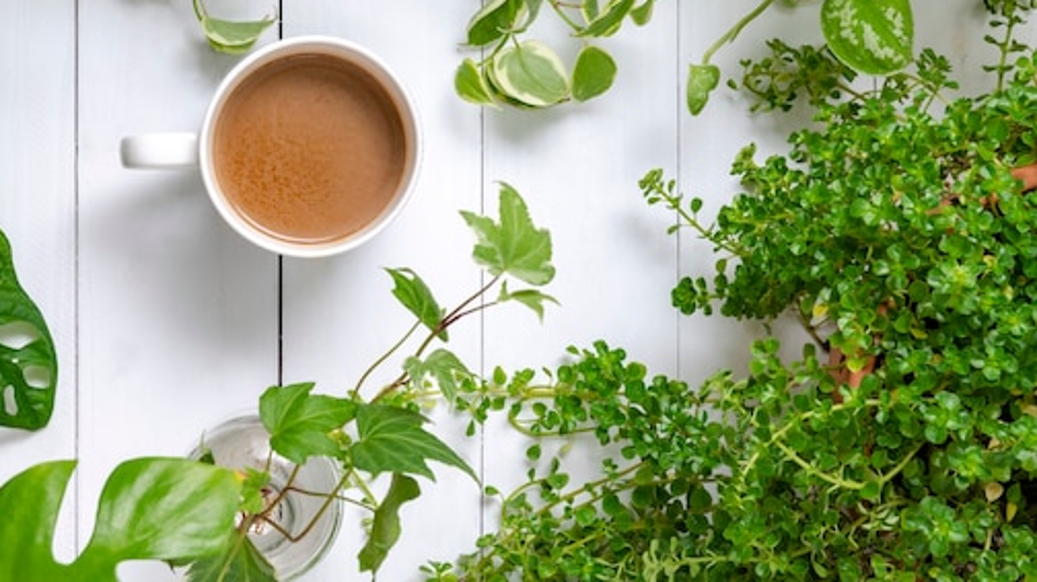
Input: Quick check: width of the white ceramic mug in inches?
Output: 3
Input: Before I do anything, I need to know how wide the white rim of cup is. Answer in inches.
Output: 3
Input: Find the real distance, not the image one, between the white rim of cup at 332,50 and the mug handle at 159,151. Answer in inches.
Output: 3
